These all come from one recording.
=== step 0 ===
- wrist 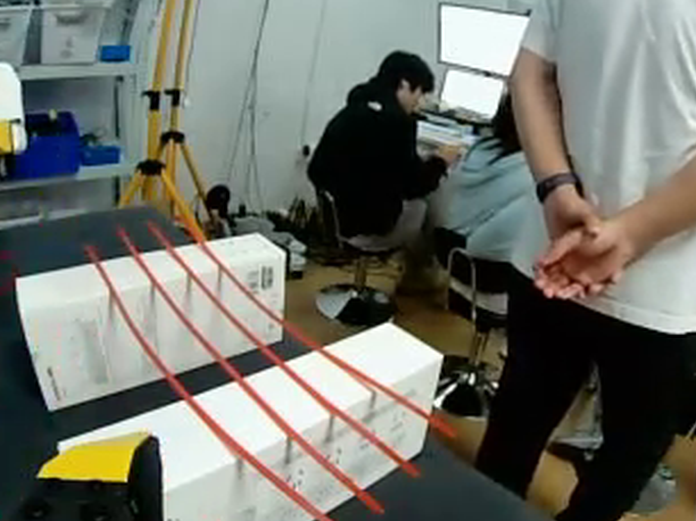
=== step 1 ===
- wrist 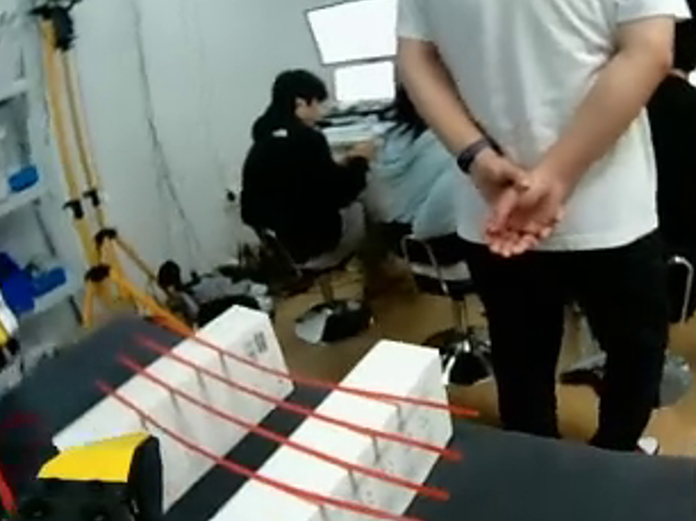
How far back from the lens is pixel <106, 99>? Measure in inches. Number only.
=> 90.8
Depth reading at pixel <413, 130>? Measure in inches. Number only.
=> 52.7
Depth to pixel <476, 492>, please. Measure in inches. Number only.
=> 15.1
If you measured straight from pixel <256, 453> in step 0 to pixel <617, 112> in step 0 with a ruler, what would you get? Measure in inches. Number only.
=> 24.5
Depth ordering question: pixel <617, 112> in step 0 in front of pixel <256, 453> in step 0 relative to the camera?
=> No
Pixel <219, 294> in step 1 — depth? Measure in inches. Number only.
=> 86.8
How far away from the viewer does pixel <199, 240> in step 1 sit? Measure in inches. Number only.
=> 115.8
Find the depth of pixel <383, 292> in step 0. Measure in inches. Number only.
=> 94.5
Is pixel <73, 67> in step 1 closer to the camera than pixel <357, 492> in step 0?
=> No
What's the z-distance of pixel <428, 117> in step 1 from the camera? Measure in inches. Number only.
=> 30.6
